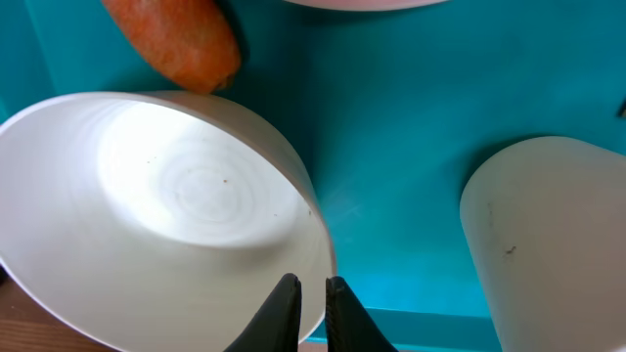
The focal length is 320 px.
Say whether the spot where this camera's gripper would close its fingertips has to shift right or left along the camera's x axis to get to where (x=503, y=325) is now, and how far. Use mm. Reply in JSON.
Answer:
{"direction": "right", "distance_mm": 54}

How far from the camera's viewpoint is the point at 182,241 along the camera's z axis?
152mm

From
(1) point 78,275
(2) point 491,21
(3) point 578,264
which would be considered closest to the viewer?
(3) point 578,264

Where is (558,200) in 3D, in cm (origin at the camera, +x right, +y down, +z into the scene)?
(6.9, 0.7, 8.8)

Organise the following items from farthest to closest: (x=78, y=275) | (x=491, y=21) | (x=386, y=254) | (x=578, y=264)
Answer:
(x=386, y=254) > (x=78, y=275) > (x=491, y=21) > (x=578, y=264)

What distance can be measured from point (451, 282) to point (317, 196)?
8.7 cm

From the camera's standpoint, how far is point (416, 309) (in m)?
0.18

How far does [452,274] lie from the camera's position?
163mm

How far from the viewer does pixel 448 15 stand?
0.11m

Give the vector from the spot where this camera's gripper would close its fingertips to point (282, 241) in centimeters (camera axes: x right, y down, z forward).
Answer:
(-1.4, -0.4, 5.0)

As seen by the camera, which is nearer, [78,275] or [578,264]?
[578,264]

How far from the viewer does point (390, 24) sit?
109 mm

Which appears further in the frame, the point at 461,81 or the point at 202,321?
the point at 202,321

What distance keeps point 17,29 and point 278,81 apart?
0.10 m

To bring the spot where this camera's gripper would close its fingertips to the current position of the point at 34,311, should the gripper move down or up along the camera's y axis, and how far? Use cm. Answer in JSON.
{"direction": "down", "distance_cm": 5.5}

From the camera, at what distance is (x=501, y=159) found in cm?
12.0

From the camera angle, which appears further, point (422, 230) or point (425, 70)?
point (422, 230)

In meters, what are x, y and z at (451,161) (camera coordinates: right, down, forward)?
(0.057, -0.006, 0.132)

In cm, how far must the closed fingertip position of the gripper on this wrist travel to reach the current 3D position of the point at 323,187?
5.6

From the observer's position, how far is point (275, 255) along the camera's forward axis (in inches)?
5.80

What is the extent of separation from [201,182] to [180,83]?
50 millimetres

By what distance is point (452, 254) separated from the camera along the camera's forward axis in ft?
0.51

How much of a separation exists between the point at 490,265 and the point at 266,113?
0.316 ft

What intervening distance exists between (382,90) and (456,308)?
13.1cm

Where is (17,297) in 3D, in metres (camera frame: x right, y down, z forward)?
(-0.191, 0.077, 0.202)

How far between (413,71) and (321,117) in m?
0.04

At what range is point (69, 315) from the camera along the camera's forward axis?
0.411 ft
